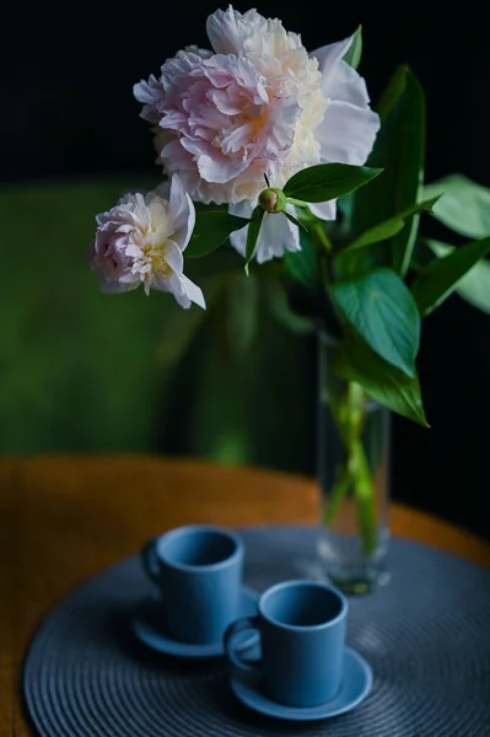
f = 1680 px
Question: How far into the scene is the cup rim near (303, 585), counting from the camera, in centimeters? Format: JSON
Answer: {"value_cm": 123.8}

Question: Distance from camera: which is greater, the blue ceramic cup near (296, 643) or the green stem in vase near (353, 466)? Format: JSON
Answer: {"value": "green stem in vase"}

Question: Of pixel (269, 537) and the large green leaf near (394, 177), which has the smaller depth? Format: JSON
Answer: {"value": "large green leaf near (394, 177)"}

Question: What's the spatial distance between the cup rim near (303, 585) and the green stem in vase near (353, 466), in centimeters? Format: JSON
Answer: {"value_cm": 15.0}

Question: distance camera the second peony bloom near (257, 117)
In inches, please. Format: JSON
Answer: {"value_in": 42.3}

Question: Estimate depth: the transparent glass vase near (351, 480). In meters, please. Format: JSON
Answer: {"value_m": 1.364}

